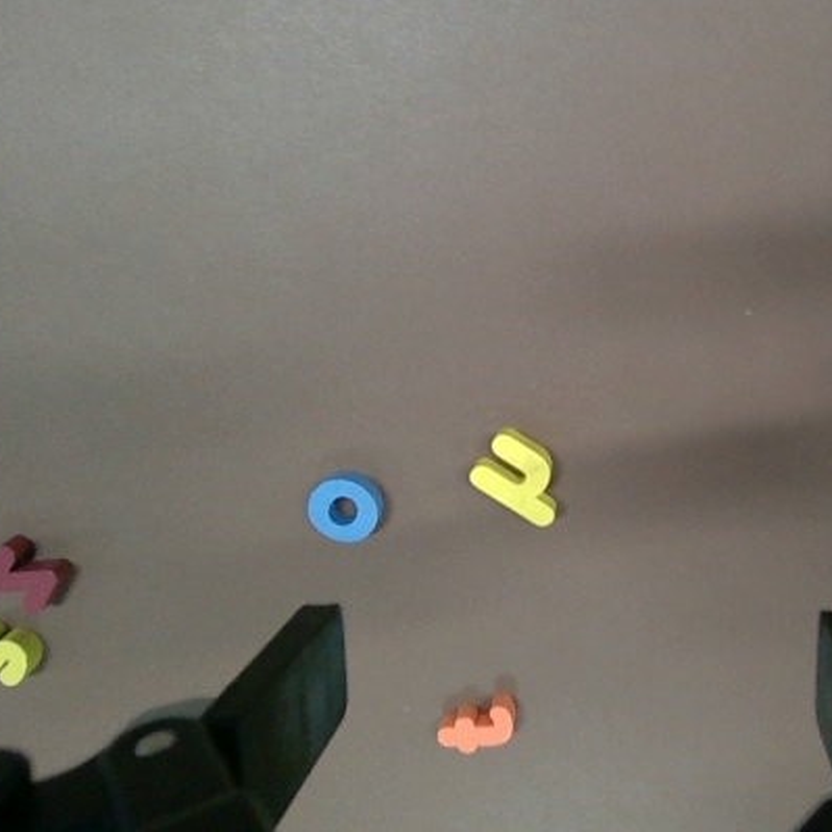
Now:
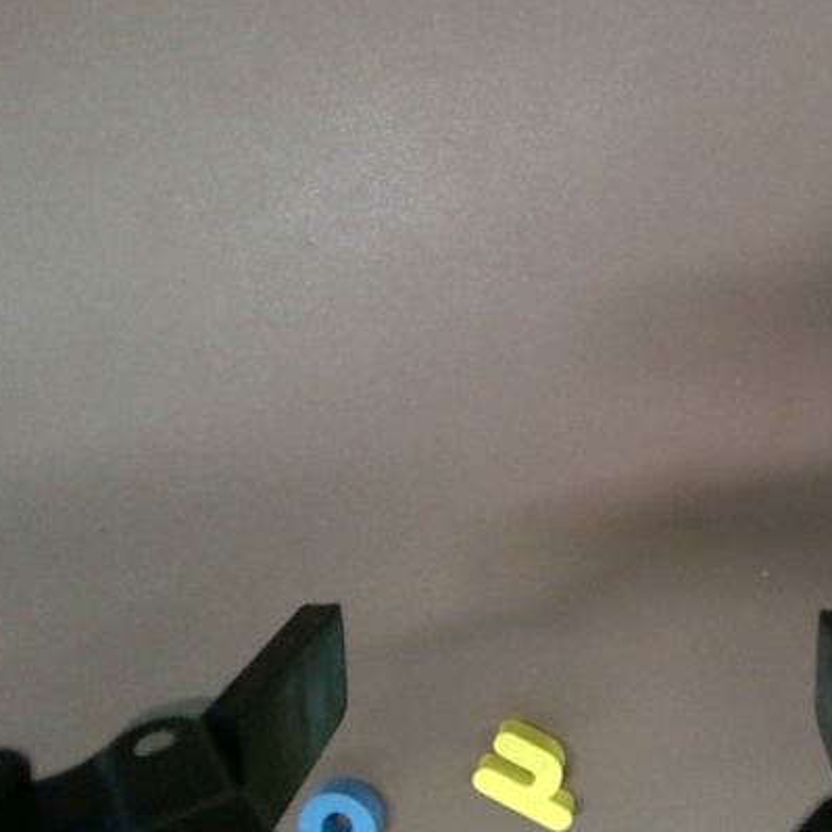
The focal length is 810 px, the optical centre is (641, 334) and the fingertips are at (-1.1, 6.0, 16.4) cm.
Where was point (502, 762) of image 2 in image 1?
[498, 461]
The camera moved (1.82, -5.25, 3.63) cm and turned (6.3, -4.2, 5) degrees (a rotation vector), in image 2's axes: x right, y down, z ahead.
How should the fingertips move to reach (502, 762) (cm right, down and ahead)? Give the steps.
In image 1: (498, 461)
Lens distortion: small
With the camera's turn undone = (498, 461) rotated by (-6.3, 4.2, -5) degrees = (571, 562)
Parallax in y = 562 − 762 = -200 px
Pixels from centre = 562 − 334 = 228 px
Depth = (focal length × move down − pixels from centre × move ahead) ÷ parallax = (810 × (-5.25) − 228 × 3.63) ÷ (-200) = (-4252.5 − 827.64) ÷ (-200) = -5080.14 ÷ (-200) = 25.4 cm
Right of the camera ≈ -4.4 cm
Down from the camera ≈ 13.6 cm
From the fingertips = (right, down, depth) − fingertips = (-4.4, 13.6, 25.4) − (-1.1, 6.0, 16.4) = (-3.3, 7.6, 9.0) cm
Between the fingers? no
